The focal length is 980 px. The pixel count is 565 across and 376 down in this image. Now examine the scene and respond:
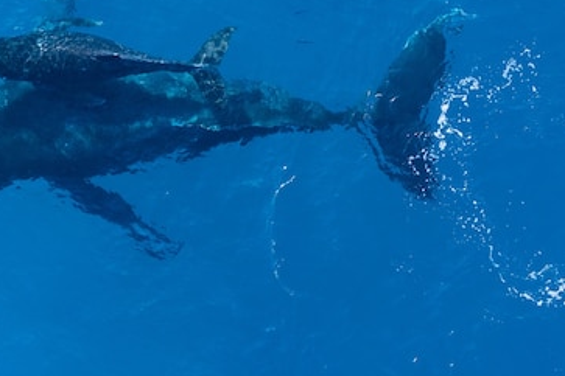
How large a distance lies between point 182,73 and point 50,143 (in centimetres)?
802

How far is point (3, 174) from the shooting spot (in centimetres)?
5306

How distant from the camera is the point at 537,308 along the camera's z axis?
48.9 metres

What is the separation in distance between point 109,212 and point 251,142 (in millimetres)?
8628

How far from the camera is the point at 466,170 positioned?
168 feet

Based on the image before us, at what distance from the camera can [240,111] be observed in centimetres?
5270

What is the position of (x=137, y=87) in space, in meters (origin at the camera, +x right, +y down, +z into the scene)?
(-7.78, -5.40, 52.43)

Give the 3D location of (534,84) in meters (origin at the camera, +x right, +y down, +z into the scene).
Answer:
(13.41, -5.51, 52.56)

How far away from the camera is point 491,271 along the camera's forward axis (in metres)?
49.8

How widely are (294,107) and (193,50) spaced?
727 centimetres

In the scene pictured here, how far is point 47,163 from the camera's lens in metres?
52.3

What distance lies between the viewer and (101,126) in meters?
52.2

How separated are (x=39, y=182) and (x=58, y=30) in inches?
341

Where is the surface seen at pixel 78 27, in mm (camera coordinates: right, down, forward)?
(-11568, -9138, 55280)

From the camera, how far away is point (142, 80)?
52.6 m

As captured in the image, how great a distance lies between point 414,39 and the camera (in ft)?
172
